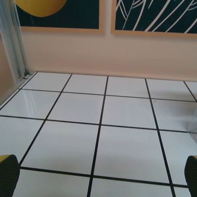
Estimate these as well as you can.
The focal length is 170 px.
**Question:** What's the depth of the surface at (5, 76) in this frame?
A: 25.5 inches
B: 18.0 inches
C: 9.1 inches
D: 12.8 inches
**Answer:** B

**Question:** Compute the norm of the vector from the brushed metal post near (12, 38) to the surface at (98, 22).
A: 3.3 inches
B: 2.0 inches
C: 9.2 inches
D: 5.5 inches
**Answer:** C

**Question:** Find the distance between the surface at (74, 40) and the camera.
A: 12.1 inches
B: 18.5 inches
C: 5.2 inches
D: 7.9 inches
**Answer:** B

